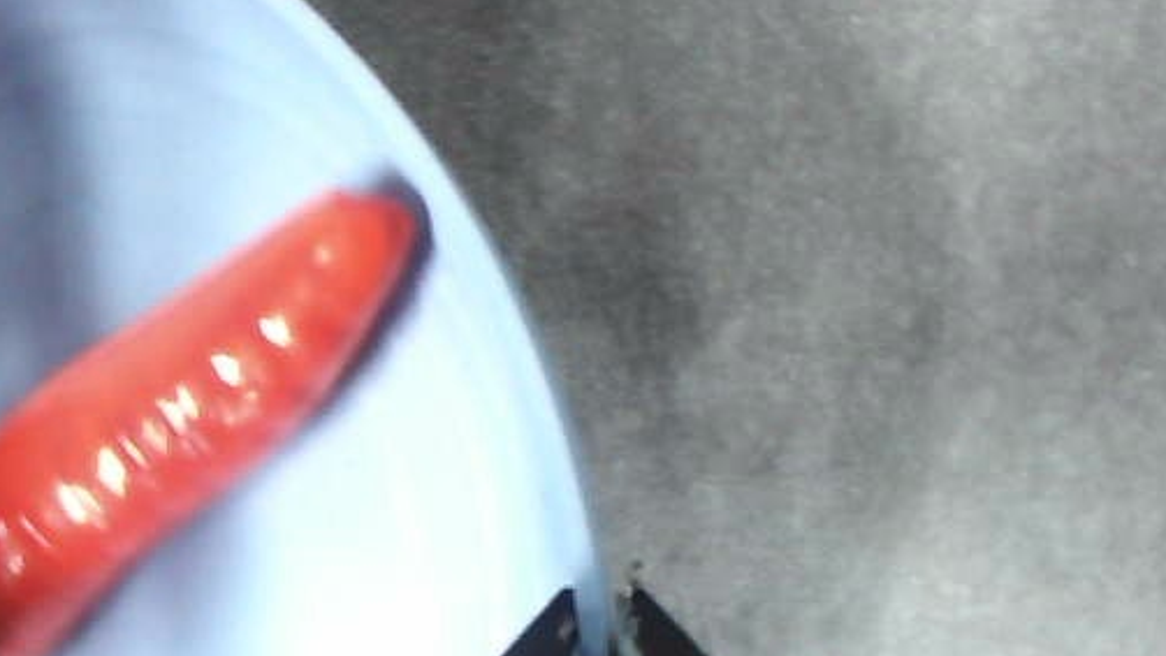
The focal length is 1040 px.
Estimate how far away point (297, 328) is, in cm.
15.1
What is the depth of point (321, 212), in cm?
14.8
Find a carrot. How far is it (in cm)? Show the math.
Pixel: (168, 443)
Edges: (38, 387), (159, 539)
Apparent size = √((159 - 38)² + (539 - 387)²) = 194 px
Physical size ≈ 3.1 cm
Distance from the camera = focal length · physical size / apparent size = 1040 · 3.1 / 194 = 16.6 cm
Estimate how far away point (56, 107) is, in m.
0.167
